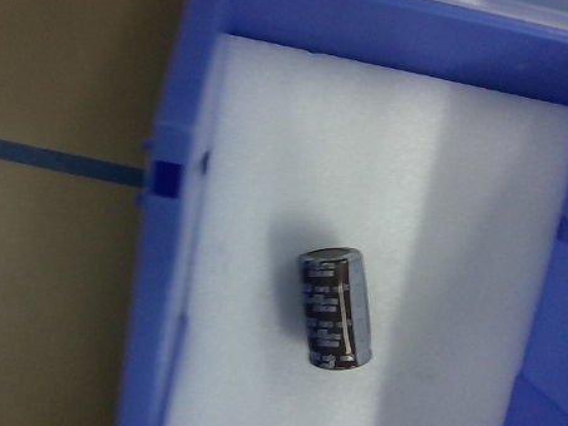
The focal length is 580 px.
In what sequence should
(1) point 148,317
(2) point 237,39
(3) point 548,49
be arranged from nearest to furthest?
(1) point 148,317, (3) point 548,49, (2) point 237,39

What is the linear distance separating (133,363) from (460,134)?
18.6 cm

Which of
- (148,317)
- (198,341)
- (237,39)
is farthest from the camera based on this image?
(198,341)

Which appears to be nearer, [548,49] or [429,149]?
[548,49]

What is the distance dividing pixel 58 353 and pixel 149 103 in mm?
135

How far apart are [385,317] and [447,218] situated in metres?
0.06

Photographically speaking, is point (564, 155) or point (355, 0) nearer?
point (355, 0)

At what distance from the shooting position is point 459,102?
0.934 feet

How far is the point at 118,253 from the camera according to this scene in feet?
0.93

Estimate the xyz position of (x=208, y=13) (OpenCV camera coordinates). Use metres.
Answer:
(-0.028, -0.074, 0.216)

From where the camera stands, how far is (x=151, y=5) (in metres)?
0.27

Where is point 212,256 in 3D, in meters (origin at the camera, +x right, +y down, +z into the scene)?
(-0.035, 0.021, 0.285)

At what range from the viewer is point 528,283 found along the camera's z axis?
0.30 meters

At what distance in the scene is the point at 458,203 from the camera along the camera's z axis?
0.959ft

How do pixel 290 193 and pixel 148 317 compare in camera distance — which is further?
pixel 290 193

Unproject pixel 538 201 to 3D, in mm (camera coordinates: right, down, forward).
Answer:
(128, -6, 296)

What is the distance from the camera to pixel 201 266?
0.28 m

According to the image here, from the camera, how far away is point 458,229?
11.59 inches

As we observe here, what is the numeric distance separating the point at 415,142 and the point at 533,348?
0.408 ft

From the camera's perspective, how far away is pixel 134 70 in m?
0.27

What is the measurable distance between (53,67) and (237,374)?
17.4 centimetres

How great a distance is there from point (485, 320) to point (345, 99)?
0.14 m

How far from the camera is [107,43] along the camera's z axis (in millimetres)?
267
